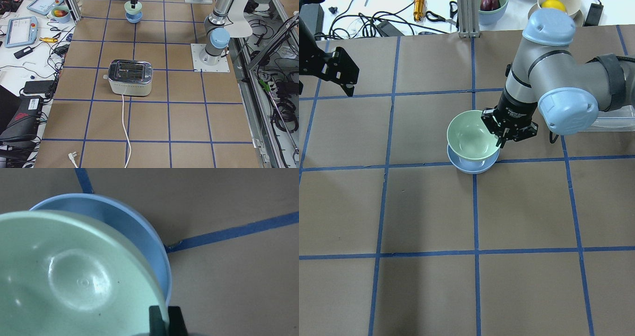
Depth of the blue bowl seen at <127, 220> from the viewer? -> 22.3 centimeters.
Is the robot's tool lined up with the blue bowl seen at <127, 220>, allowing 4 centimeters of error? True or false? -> False.
